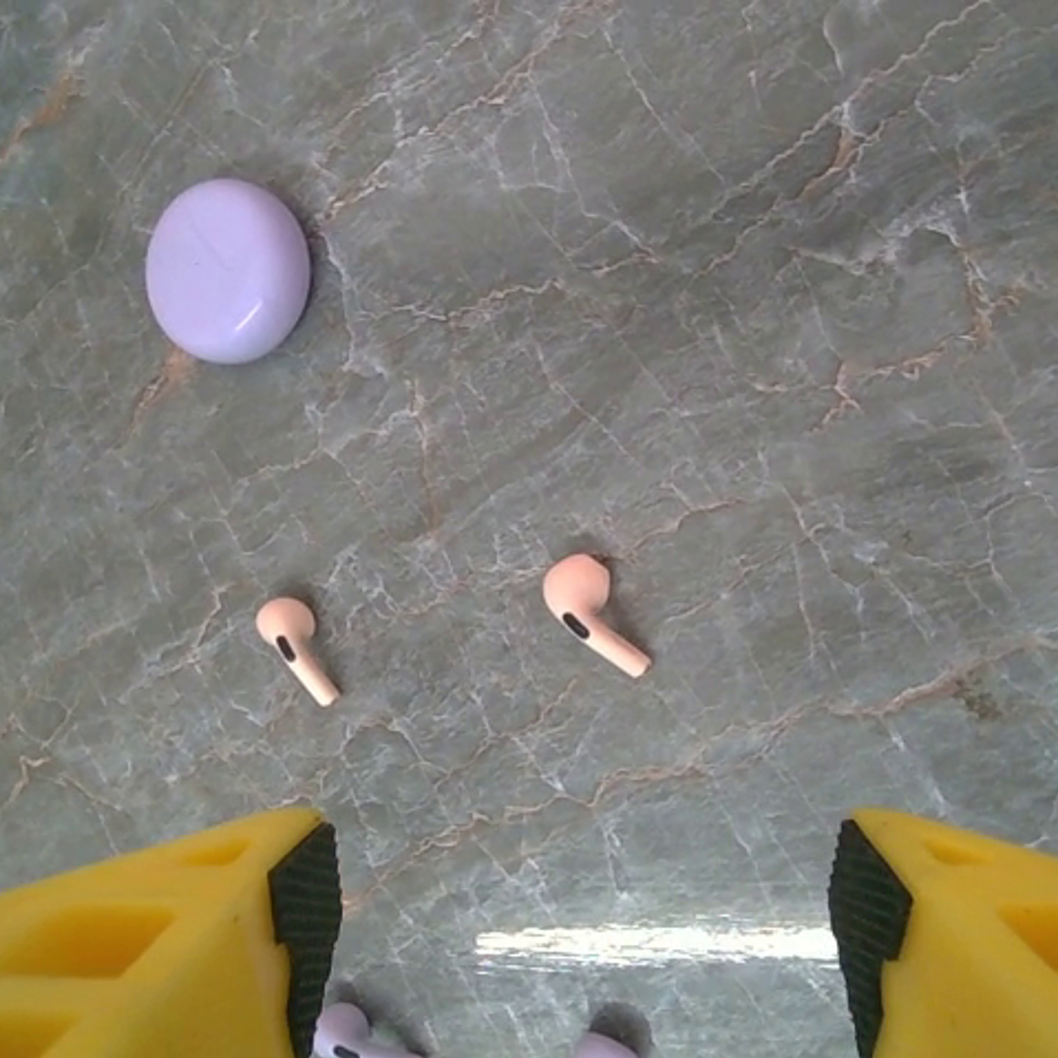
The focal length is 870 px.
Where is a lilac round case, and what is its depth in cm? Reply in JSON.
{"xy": [226, 259], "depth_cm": 22.6}
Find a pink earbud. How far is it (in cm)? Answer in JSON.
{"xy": [575, 584], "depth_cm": 20.4}
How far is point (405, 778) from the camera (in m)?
0.235
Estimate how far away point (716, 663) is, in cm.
20.3
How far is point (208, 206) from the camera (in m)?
0.228
